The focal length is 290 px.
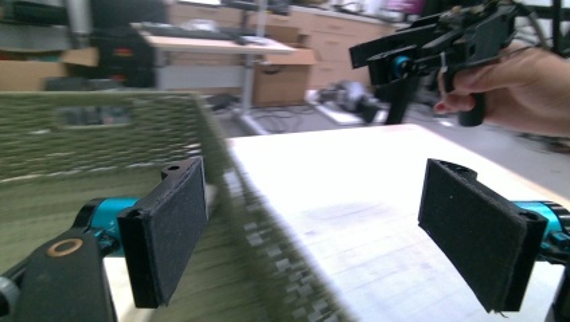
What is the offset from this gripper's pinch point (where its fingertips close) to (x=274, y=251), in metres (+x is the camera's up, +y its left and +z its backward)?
(-0.059, 0.017, -0.096)

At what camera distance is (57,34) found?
7.582ft

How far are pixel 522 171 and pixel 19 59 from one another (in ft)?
12.021

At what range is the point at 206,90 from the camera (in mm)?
2539

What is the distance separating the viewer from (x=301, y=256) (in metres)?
0.179

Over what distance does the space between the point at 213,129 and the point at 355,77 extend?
3.202m

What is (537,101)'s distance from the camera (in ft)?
0.798

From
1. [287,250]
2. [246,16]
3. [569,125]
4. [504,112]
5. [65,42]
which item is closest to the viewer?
[287,250]

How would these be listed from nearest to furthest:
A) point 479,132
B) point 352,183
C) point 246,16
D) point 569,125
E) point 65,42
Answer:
point 569,125 → point 352,183 → point 246,16 → point 65,42 → point 479,132

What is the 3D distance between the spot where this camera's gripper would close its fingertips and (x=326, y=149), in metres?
0.491

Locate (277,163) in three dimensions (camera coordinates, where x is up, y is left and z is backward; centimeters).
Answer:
(-0.5, 1.1, -52.1)

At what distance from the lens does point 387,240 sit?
380 millimetres

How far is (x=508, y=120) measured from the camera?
0.929 ft

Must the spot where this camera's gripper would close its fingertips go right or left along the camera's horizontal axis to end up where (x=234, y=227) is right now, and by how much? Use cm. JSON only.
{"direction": "left", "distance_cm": 6.5}

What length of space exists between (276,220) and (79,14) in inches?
112.43

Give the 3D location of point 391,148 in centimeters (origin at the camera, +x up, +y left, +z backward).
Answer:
(2.6, -24.1, -64.9)

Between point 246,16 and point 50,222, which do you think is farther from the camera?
point 246,16

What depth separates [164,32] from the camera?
147.3cm

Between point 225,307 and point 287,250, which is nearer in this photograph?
point 287,250

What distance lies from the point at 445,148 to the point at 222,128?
163.7cm

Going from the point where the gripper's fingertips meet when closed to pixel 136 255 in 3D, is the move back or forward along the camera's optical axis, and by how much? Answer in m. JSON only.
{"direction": "back", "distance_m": 0.049}

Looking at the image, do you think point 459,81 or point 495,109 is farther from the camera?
point 495,109

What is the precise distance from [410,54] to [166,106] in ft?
1.035

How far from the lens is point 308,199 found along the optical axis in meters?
0.436

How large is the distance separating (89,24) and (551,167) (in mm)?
3870

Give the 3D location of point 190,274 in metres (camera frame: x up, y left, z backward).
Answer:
(-0.116, 0.094, -0.293)

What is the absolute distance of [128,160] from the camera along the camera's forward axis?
1.368ft
